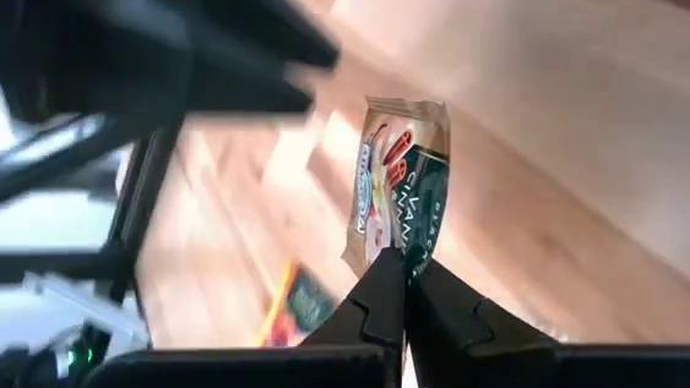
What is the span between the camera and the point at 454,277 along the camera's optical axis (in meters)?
0.083

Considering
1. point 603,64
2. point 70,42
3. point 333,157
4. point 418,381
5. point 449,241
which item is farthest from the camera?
point 333,157

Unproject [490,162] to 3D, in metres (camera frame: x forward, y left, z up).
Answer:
(0.160, -0.060, 0.013)

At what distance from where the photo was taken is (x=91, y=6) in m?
0.102

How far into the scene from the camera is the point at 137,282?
51.6cm

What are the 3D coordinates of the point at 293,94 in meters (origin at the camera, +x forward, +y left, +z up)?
(0.121, 0.015, 0.030)

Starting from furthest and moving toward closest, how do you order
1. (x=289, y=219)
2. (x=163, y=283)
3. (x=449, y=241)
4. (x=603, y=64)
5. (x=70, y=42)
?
(x=163, y=283) → (x=289, y=219) → (x=449, y=241) → (x=603, y=64) → (x=70, y=42)

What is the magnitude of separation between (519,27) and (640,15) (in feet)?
0.139

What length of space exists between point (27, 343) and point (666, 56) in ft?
2.661

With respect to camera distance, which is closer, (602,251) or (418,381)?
(418,381)

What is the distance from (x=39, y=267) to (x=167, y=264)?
15.8 centimetres

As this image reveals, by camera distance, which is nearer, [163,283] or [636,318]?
[636,318]

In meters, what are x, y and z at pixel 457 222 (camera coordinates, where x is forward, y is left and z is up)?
(0.169, -0.049, -0.012)

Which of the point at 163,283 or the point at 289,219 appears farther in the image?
the point at 163,283

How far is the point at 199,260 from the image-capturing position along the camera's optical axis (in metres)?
0.376

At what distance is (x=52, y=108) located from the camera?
0.392ft

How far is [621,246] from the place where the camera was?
0.122 metres

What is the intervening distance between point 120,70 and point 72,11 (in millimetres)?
17

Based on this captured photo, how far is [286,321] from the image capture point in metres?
0.252

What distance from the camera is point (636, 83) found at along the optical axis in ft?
0.401

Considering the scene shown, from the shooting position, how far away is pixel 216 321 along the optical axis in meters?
0.339

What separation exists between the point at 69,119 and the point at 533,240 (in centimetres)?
16.1

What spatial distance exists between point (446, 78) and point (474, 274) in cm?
8.9
